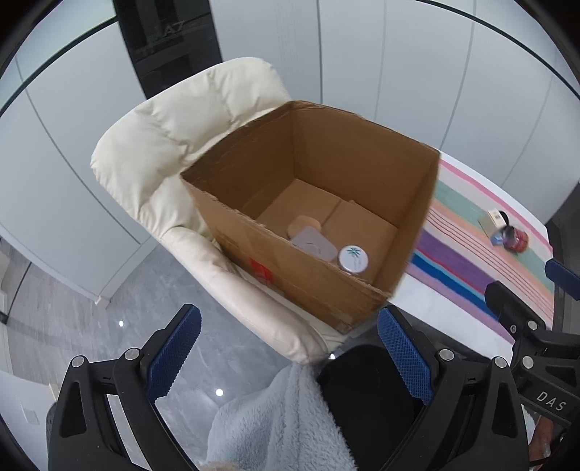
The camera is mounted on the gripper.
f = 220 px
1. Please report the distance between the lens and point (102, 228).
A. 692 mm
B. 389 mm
A
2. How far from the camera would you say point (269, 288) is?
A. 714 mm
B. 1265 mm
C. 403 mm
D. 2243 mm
C
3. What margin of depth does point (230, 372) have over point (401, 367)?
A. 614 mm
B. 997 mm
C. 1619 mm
A
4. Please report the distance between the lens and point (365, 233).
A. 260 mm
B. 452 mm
B
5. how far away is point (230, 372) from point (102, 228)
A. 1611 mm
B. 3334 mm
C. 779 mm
C
